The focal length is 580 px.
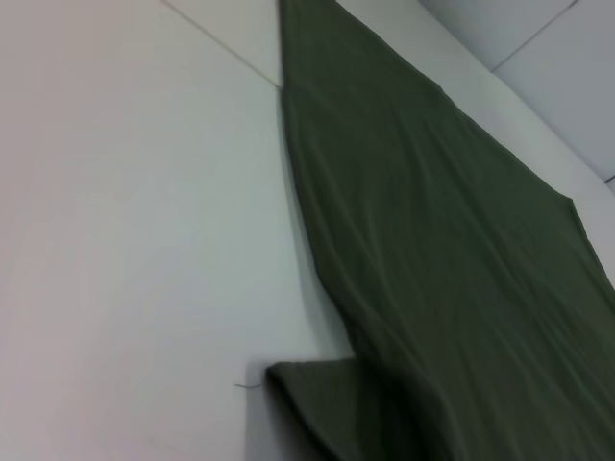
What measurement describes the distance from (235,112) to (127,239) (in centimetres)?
13.6

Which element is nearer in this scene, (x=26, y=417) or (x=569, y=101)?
(x=26, y=417)

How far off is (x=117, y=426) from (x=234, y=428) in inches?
1.69

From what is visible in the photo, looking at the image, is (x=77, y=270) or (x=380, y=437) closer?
(x=77, y=270)

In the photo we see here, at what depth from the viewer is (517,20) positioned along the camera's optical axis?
37.95 inches

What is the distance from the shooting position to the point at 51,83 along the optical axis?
9.36 inches

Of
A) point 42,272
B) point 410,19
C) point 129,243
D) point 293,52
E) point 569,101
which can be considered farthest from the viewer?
point 569,101

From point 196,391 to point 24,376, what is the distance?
0.184 ft

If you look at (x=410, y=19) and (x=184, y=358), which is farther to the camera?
(x=410, y=19)

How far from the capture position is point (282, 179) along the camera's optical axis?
1.054 ft

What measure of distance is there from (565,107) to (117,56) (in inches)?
39.25

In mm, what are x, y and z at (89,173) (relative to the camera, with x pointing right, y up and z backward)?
(-80, 23, -223)

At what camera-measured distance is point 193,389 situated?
0.20m

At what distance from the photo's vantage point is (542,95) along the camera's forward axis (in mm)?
1064

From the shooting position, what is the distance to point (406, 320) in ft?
1.05

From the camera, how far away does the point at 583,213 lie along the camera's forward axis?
0.85 meters

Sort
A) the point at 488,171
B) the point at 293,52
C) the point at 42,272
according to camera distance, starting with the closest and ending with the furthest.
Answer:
the point at 42,272, the point at 293,52, the point at 488,171

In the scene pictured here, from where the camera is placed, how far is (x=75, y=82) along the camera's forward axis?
0.25 m

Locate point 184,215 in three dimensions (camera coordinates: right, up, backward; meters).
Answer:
(-0.049, 0.008, -0.246)

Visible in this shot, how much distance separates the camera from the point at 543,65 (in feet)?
3.36

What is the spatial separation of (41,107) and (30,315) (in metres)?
0.09

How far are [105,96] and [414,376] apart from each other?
18.2cm

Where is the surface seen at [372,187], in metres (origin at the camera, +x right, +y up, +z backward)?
(0.048, 0.031, -0.390)
